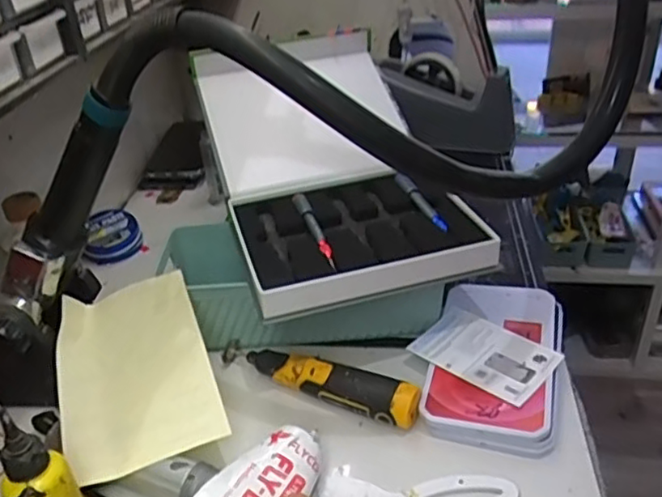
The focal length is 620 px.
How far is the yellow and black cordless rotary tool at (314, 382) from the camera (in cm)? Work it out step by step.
Opposite edges: (227, 346), (418, 410)
Physical size parallel to the image plane ≈ 15.6 cm
Apparent size = √((418 − 227)² + (410 − 346)²) = 201 px
Depth = focal length × physical size / apparent size = 620 × 15.6 / 201 = 48.1 cm
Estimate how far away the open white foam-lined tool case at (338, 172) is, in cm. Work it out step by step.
Opposite edges: (299, 38), (365, 299)
Physical size parallel to the image plane ≈ 23.8 cm
Apparent size = √((365 − 299)² + (299 − 38)²) = 269 px
Depth = focal length × physical size / apparent size = 620 × 23.8 / 269 = 54.9 cm
